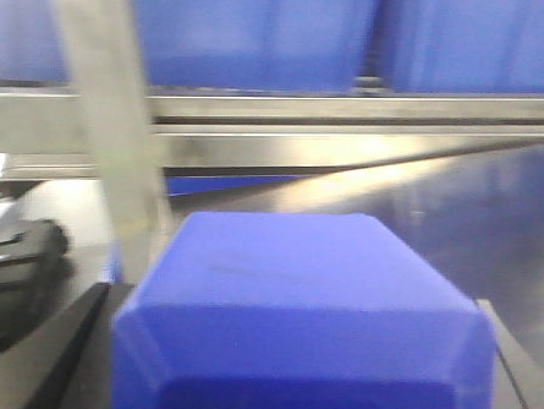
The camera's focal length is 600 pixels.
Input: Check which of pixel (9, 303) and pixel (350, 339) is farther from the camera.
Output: Pixel (9, 303) is further away.
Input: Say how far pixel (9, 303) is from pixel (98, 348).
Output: Best guess: 151.9 cm.
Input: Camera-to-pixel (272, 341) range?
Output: About 6.8 cm from the camera.
